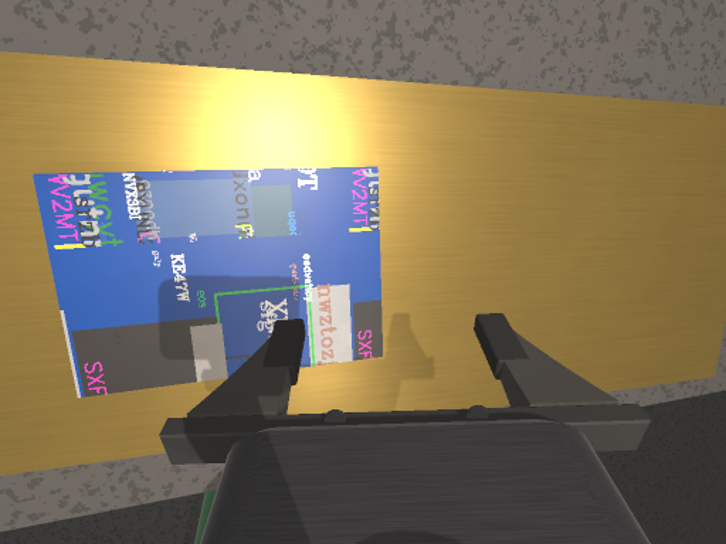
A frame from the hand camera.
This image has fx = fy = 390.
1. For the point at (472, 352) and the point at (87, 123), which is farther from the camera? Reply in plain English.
Farther: the point at (472, 352)
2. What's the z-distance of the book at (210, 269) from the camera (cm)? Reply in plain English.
The depth is 22.4 centimeters.
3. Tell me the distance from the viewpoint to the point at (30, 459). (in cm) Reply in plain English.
About 23.1 centimeters.
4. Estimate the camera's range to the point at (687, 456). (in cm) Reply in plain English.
165.1 centimeters, roughly.
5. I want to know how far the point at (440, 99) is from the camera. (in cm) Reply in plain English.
Estimated at 24.8 centimeters.
